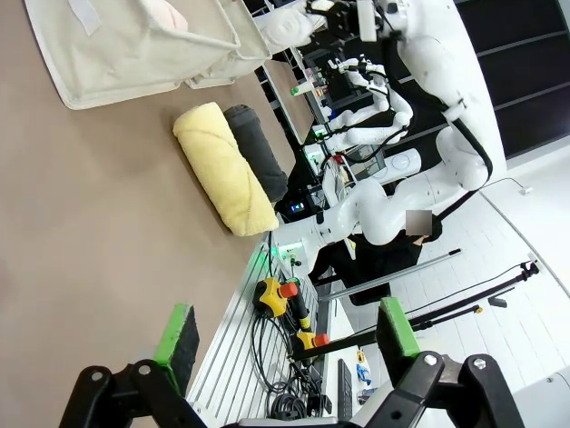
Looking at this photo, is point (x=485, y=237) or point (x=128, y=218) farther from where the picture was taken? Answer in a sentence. Point (x=485, y=237) sits farther back.
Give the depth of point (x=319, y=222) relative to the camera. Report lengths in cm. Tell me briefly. About 103.9cm from the camera.
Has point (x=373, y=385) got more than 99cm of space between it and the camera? yep
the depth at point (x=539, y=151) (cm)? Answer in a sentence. It's 368.2cm away.
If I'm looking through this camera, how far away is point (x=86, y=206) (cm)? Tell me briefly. Close to 27.6cm.
